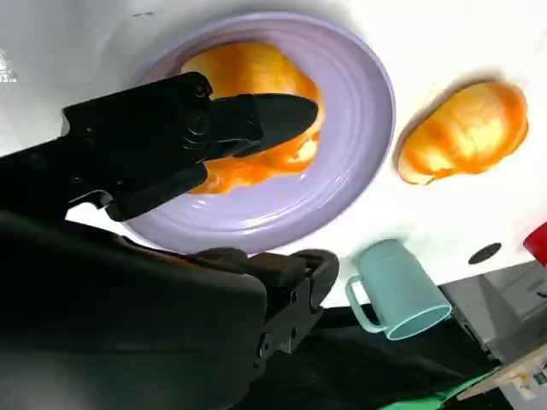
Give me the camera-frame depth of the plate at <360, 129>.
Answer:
242 mm, roughly.
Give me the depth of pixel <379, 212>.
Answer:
352 mm, roughly.
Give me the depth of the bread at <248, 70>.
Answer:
159 mm, roughly.
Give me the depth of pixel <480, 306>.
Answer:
1645 mm, roughly.
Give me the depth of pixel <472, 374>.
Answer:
845 mm, roughly.
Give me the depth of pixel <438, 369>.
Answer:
838 mm, roughly.
